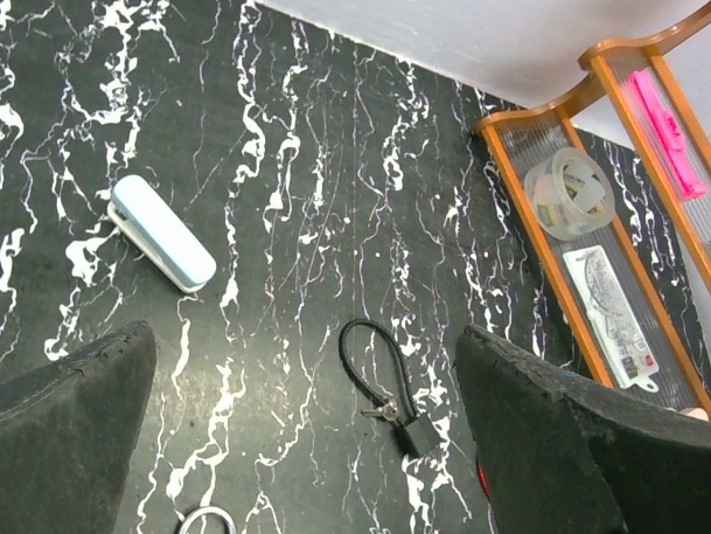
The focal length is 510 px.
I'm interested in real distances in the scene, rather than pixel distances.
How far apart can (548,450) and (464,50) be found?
0.668 metres

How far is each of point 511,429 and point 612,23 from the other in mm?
701

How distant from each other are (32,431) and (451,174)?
60.4 cm

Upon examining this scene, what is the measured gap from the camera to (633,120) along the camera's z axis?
1.861ft

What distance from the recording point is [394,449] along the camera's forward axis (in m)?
0.476

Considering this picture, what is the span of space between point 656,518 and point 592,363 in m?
0.604

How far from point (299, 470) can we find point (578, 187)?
20.17 inches

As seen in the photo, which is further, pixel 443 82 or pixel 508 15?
pixel 443 82

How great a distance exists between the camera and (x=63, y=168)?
1.343 ft

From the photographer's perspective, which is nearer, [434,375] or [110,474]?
[110,474]

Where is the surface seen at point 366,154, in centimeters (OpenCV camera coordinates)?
(1.1, -12.8, 58.3)

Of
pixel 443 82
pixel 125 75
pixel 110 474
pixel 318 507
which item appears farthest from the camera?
pixel 443 82

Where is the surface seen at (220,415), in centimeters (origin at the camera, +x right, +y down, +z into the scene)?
(-11.2, 12.3, 40.8)

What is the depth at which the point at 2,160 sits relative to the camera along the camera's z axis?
0.387 meters

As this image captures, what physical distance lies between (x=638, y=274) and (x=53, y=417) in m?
0.770

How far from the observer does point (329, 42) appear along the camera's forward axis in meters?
0.615

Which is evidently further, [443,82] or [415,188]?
[443,82]

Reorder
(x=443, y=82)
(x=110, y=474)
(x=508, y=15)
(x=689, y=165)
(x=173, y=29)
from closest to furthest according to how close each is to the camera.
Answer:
1. (x=110, y=474)
2. (x=173, y=29)
3. (x=689, y=165)
4. (x=508, y=15)
5. (x=443, y=82)

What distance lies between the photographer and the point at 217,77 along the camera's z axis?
1.701 feet

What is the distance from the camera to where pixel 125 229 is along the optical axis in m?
0.409

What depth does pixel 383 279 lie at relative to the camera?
536 mm

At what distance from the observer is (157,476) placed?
37.0 cm

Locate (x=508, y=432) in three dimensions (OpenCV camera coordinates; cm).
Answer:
(3.3, 3.6, 11.3)
